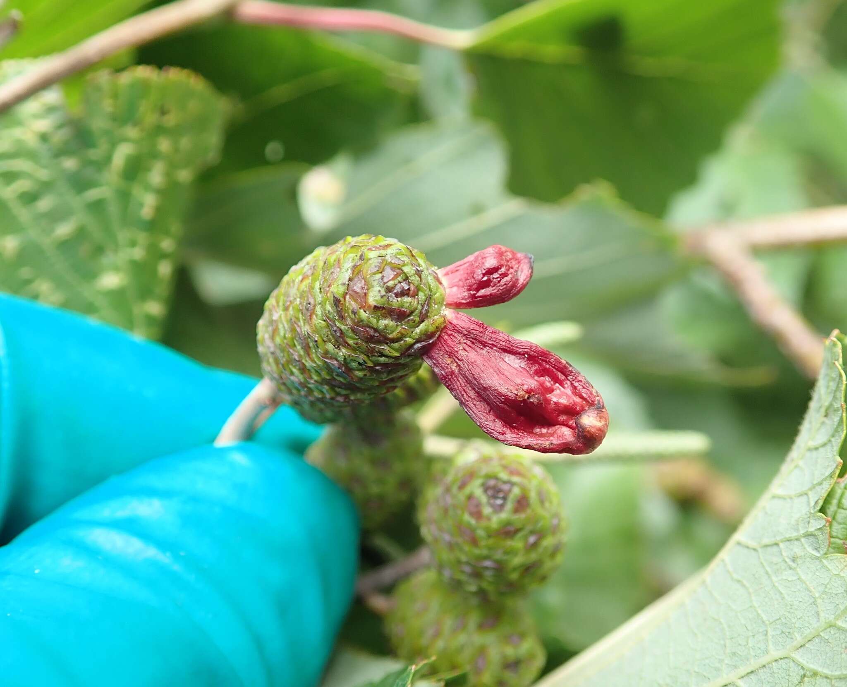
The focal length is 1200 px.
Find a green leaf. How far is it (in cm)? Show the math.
Location: (479, 217)
Opposite edges: (317, 169), (669, 278)
Size in pixels = √((669 − 317)² + (278 − 169)²) = 368 px
Physical size ≈ 4.7 cm
Depth = focal length × physical size / size in pixels = 1200 × 4.7 / 368 = 15.3 cm
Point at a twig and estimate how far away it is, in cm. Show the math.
Location: (604, 451)
Opposite edges: (424, 448), (711, 443)
Size in pixels = √((711 − 424)² + (448 − 443)²) = 287 px
Physical size ≈ 2.9 cm
Depth = focal length × physical size / size in pixels = 1200 × 2.9 / 287 = 12.1 cm
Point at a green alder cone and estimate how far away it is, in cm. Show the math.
Location: (349, 325)
Opposite edges: (279, 388), (425, 257)
Size in pixels = √((425 − 279)² + (388 − 257)²) = 196 px
Physical size ≈ 1.4 cm
Depth = focal length × physical size / size in pixels = 1200 × 1.4 / 196 = 8.6 cm
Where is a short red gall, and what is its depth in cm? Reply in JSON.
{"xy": [486, 278], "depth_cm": 8.4}
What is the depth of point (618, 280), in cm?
15.8
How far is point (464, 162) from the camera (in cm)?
15.4
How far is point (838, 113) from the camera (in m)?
0.219
